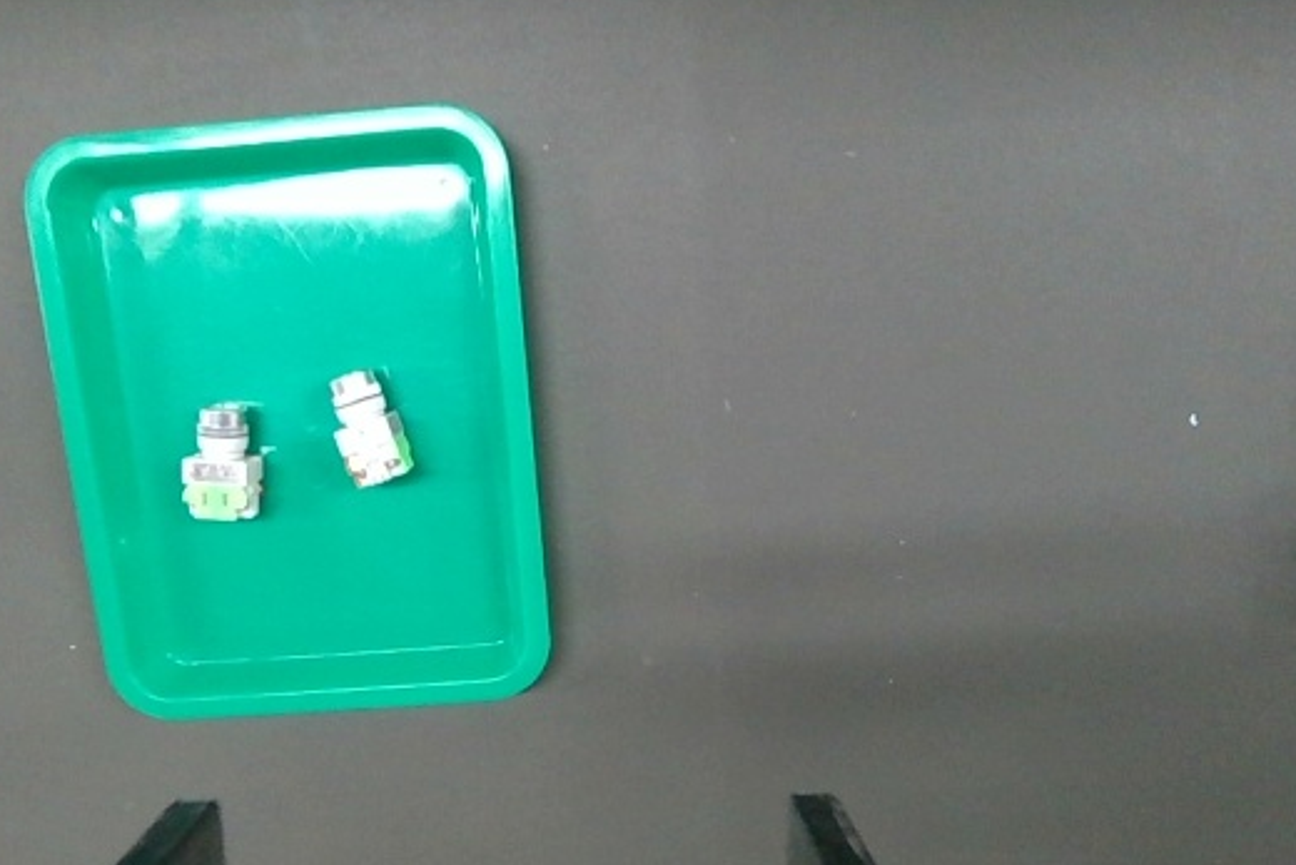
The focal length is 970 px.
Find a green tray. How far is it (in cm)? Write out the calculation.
Position in the image: (260, 260)
Endpoints: (262, 123), (315, 709)
Span in the image = sqrt((315 - 262)**2 + (709 - 123)**2) = 588 px
Physical span ~ 33.1 cm
Distance = focal length * physical span / span in the image = 970 * 33.1 / 588 = 54.6 cm
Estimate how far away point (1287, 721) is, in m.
0.588
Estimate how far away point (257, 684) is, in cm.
58.0
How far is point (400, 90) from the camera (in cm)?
53.0
